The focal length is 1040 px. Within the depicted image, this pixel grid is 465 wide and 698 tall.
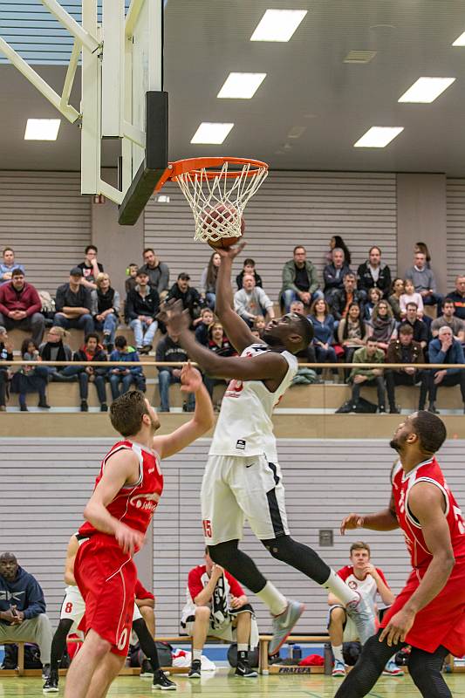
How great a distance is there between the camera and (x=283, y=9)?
13.0 meters

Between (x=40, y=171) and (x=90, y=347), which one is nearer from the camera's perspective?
(x=90, y=347)

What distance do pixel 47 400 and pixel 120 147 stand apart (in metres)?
8.07

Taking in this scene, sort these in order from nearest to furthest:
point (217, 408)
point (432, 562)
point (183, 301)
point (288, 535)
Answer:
point (432, 562) → point (288, 535) → point (217, 408) → point (183, 301)

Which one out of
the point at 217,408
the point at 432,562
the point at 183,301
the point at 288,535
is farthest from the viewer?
the point at 183,301

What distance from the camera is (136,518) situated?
5.95 metres

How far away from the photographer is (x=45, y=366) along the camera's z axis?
1415 centimetres

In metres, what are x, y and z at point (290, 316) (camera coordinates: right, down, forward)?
(0.39, -0.22, 6.93)

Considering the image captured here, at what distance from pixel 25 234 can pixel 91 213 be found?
1.34 metres

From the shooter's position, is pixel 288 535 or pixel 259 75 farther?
pixel 259 75

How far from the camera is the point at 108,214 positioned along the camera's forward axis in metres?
20.1

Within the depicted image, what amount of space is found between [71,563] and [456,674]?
16.4ft

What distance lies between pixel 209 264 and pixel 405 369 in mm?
4639

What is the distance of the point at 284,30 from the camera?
13602mm

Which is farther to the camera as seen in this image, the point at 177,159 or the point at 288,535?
the point at 177,159

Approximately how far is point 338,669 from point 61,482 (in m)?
5.20

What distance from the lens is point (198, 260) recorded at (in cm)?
2044

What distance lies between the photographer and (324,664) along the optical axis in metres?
12.7

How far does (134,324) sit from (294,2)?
19.6ft

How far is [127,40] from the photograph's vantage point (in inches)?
248

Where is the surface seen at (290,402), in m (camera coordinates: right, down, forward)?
(0.82, 0.76, 14.73)

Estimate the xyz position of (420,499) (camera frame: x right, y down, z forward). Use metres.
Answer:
(0.99, 0.79, 5.48)

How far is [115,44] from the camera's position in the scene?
6.15m
